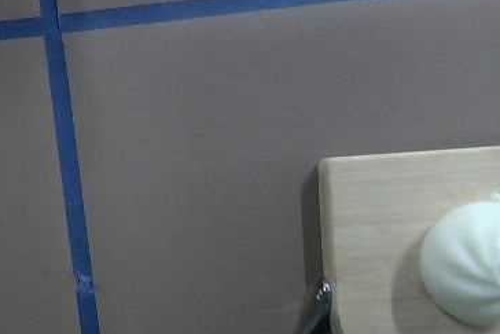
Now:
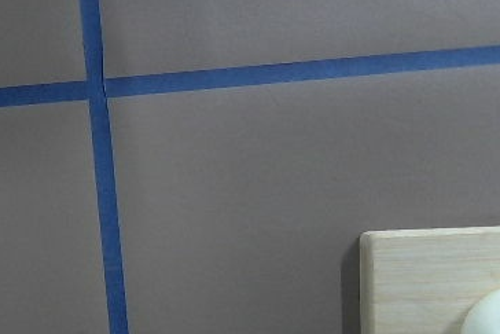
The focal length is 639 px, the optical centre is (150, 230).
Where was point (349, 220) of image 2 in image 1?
[307, 148]
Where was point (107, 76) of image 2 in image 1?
[61, 11]
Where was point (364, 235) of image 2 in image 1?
[322, 162]
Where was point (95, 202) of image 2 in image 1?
[53, 138]
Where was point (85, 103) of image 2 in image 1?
[41, 39]
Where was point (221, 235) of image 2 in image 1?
[181, 167]
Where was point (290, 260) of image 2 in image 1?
[250, 190]
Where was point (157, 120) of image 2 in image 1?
[112, 54]
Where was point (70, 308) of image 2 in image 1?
[32, 245]
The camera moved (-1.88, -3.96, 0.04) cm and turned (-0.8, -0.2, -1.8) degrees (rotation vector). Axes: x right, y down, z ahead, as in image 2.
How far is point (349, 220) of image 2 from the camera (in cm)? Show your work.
In image 1: (307, 148)
Lens distortion: small
With the camera's turn undone = (307, 148) rotated by (0.8, 0.2, 1.8) degrees = (312, 144)
Parallax in y = 144 − 220 = -76 px
Pixels from centre = 144 − 230 = -86 px
Depth = (focal length × move down − pixels from centre × move ahead) / parallax = (639 × (-3.96) − (-86) × 0.04) / (-76) = (-2530.44 − (-3.44)) / (-76) = -2527 / (-76) = 33.2 cm
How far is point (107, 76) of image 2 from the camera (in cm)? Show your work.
In image 1: (61, 11)
Lens distortion: small
With the camera's turn undone = (61, 11) rotated by (0.8, 0.2, 1.8) degrees = (70, -2)
Parallax in y = -2 − 76 = -78 px
Pixels from centre = -2 − 230 = -232 px
Depth = (focal length × move down − pixels from centre × move ahead) / parallax = (639 × (-3.96) − (-232) × 0.04) / (-78) = (-2530.44 − (-9.28)) / (-78) = -2521.16 / (-78) = 32.3 cm
